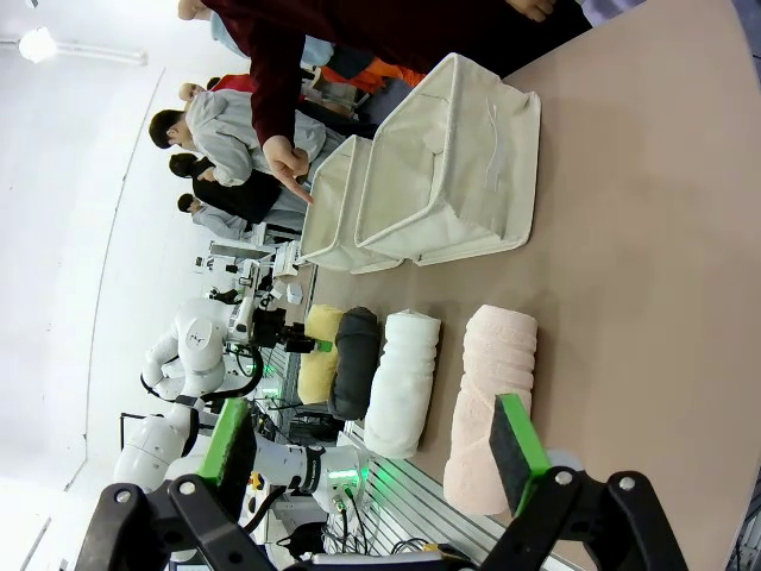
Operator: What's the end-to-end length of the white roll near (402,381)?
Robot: 0.212 m
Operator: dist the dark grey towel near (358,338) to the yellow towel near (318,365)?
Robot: 0.175 m
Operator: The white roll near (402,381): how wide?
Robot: 0.084 m
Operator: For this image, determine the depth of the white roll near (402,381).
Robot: 0.586 m
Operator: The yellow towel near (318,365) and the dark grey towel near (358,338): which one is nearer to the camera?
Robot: The dark grey towel
